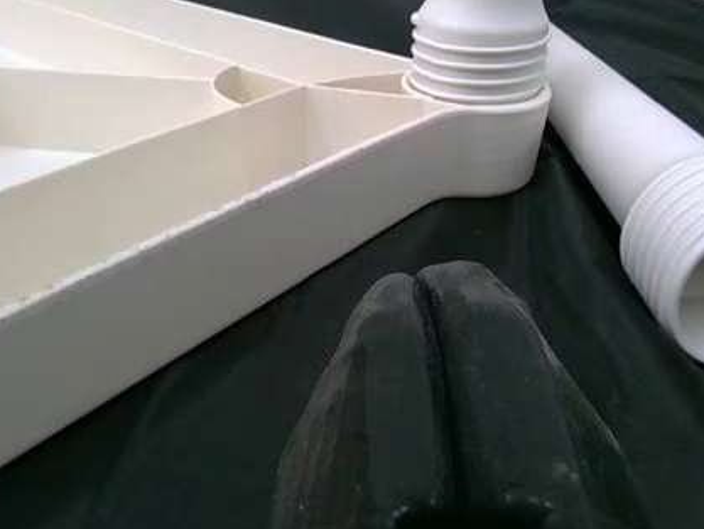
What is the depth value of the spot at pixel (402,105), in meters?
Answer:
I'd say 0.197m.
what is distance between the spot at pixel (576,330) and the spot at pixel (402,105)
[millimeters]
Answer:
Looks like 81mm.
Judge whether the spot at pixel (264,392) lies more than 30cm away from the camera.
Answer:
No.
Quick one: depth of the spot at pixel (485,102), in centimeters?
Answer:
Close to 20.1cm.
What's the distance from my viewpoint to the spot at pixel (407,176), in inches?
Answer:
Roughly 7.9in.
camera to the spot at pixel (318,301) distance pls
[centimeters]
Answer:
Maybe 18.0cm.
